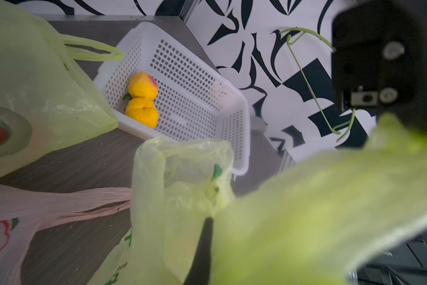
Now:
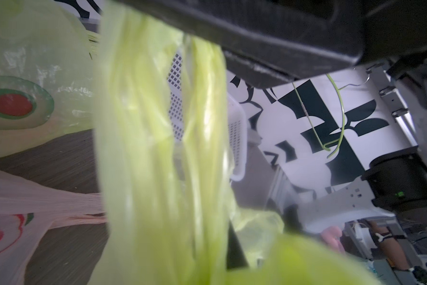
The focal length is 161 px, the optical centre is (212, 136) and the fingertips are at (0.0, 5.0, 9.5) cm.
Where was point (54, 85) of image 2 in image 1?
[26, 107]
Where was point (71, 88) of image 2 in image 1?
[46, 107]
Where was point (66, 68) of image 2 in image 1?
[39, 86]
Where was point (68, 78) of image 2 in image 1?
[42, 97]
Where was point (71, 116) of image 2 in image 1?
[53, 135]
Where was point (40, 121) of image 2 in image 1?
[20, 145]
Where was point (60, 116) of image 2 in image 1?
[41, 137]
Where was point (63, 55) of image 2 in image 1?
[33, 71]
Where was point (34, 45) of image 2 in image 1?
out of view
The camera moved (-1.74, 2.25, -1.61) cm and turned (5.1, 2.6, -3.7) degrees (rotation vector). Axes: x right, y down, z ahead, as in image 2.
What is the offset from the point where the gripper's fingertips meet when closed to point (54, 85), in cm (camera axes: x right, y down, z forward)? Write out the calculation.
Same point in image 1: (26, 107)
Lens distortion: small
Corrected for the turn = (26, 107) rotated by (-5.1, -2.6, 3.7) degrees = (13, 108)
Disparity in x = 13 - 54 = -41 px
Pixels from centre = 13 - 212 = -199 px
Depth = (focal length * move right - pixels from centre * move ahead) / disparity = (161 * (-1.74) - (-199) * (-1.61)) / (-41) = (-280.14 - 320.39) / (-41) = -600.53 / (-41) = 14.6 cm
Right of the camera ~ -14.5 cm
Down from the camera ~ -4.3 cm
Offset = (right, down, depth) - fingertips = (-14.5, -4.3, 14.6) - (0.0, 5.0, 9.5) = (-14.5, -9.3, 5.1) cm
Is that point where the fingertips would close? no
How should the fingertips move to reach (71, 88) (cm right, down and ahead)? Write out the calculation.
Same point in image 1: (46, 107)
Lens distortion: small
Corrected for the turn = (46, 107) rotated by (-5.1, -2.6, 3.7) degrees = (35, 109)
Disparity in x = 35 - 71 = -36 px
Pixels from centre = 35 - 212 = -177 px
Depth = (focal length * move right - pixels from centre * move ahead) / disparity = (161 * (-1.74) - (-177) * (-1.61)) / (-36) = (-280.14 - 284.97) / (-36) = -565.11 / (-36) = 15.7 cm
Right of the camera ~ -13.9 cm
Down from the camera ~ -4.4 cm
Offset = (right, down, depth) - fingertips = (-13.9, -4.4, 15.7) - (0.0, 5.0, 9.5) = (-13.9, -9.4, 6.2) cm
Is that point where the fingertips would close? no
